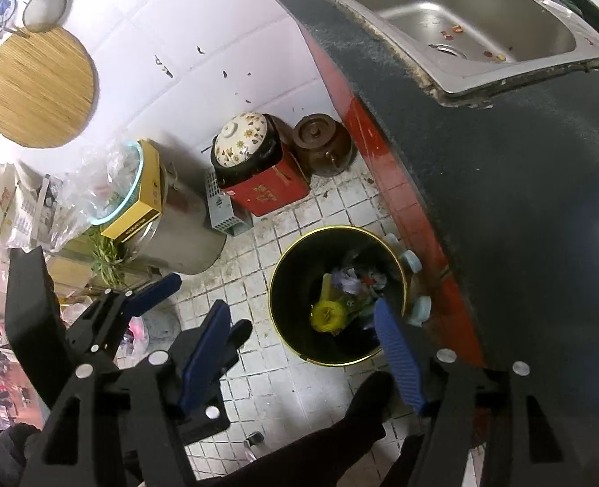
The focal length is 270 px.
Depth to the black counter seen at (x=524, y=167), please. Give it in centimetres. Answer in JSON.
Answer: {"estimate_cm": 14.6}
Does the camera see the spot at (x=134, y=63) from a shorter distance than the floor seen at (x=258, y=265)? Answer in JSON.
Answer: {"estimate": true}
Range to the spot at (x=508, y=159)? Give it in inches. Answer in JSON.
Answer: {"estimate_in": 6.0}
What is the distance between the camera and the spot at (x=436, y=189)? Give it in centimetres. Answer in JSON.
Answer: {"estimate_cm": 16.9}
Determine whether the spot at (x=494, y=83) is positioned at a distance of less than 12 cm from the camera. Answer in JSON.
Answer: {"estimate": false}
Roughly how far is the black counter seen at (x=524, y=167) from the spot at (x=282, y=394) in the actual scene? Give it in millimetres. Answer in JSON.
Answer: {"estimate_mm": 997}
